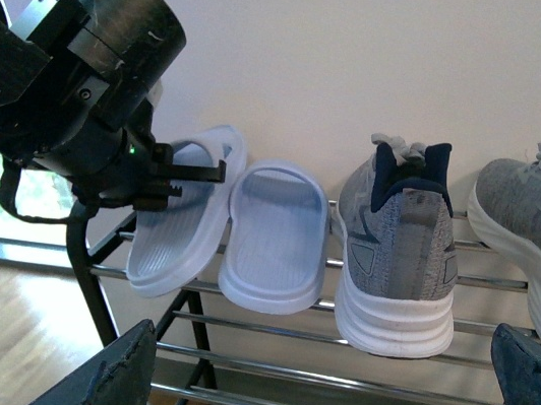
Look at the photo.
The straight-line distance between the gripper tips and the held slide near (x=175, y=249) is 25.0 centimetres.
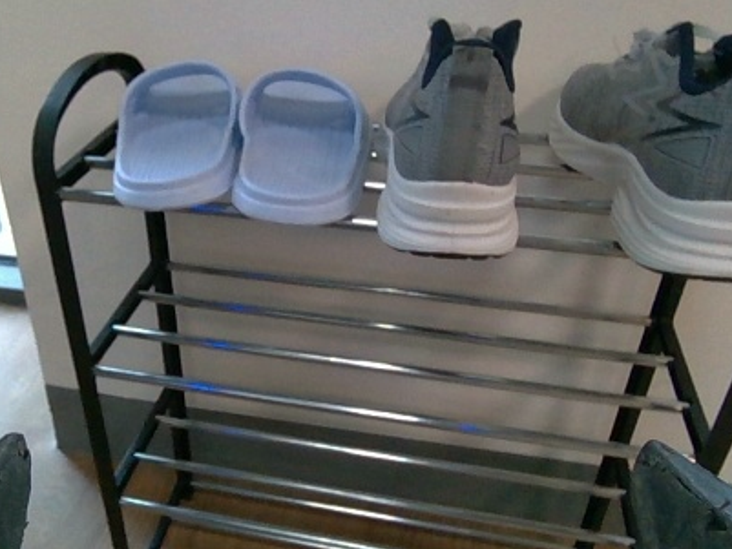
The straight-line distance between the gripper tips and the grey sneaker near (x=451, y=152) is 35.6 centimetres.
